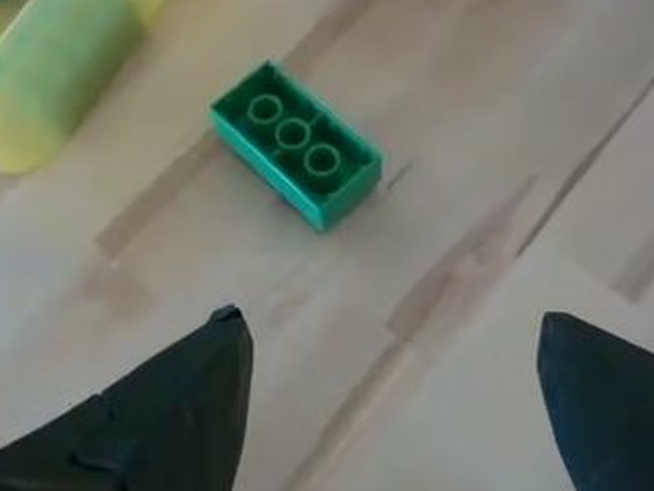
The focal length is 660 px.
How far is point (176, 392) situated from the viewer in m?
0.07

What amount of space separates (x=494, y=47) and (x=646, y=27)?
0.224ft

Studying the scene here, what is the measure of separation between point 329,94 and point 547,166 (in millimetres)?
94

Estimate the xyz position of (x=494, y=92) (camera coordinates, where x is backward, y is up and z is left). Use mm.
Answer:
(-274, 64, -70)

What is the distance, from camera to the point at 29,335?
245 mm

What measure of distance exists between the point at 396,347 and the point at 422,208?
0.183ft

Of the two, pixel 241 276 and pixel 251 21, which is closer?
pixel 241 276

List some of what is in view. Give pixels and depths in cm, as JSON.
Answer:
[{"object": "green block", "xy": [296, 143], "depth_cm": 25.2}]

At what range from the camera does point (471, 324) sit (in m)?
0.24

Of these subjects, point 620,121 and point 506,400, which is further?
point 620,121

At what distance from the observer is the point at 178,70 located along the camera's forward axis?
0.29 m

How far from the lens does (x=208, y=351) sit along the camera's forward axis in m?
0.09

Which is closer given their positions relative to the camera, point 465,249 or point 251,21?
point 465,249

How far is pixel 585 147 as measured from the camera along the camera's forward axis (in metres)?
0.26

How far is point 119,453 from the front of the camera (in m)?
0.06

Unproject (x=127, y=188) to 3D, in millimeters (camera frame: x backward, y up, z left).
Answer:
(-266, 23, 80)

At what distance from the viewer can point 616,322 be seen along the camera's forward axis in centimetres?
23.5

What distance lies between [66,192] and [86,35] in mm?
63
